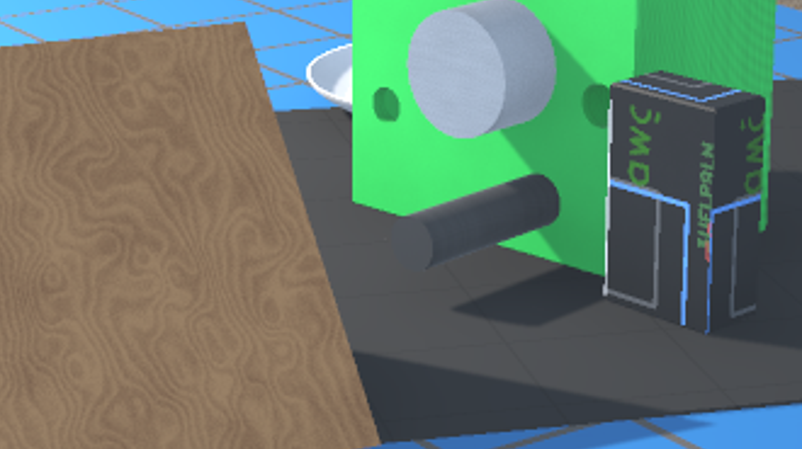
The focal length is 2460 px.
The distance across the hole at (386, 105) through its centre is 0.5 in.
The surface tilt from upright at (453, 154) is 0°.
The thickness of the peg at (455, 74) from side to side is 1.6 in.
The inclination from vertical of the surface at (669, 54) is 0°.
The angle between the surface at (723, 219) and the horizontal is 90°.
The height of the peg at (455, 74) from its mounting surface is 1.0 in.
